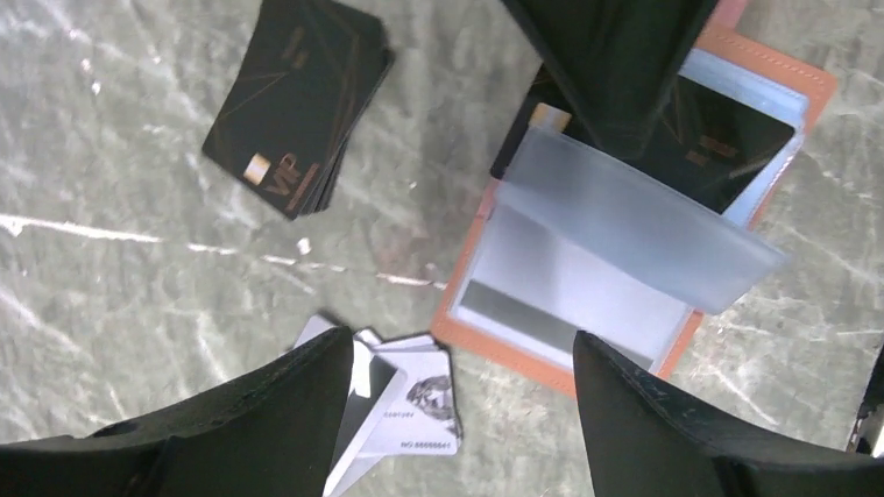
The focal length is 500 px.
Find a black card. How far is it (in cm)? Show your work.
Pixel: (317, 61)
Edge pixels: (239, 74), (351, 127)
Span in pixels = sqrt((351 - 239)^2 + (127 - 74)^2) = 124 px
Physical span ≈ 5.6 cm
Depth = focal length * physical span / span in pixels = 500 * 5.6 / 124 = 22.6 cm
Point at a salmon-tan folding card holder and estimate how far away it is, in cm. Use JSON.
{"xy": [567, 267], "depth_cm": 21.4}
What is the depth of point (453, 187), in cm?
21.8
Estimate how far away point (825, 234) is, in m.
0.200
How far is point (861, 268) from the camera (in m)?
0.201
